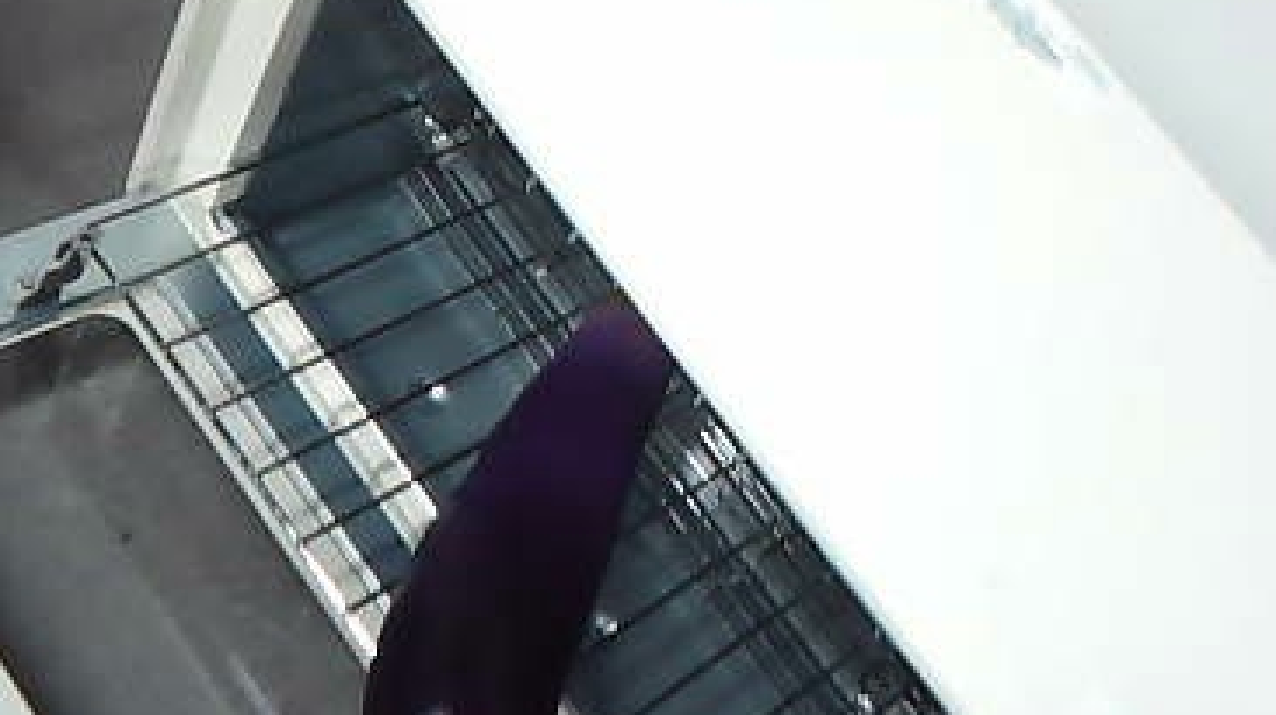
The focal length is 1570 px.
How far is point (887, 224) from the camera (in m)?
0.395
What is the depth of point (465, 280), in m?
0.563
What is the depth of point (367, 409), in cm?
50.3
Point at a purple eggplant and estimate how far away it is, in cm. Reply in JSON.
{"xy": [482, 702], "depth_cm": 30.5}
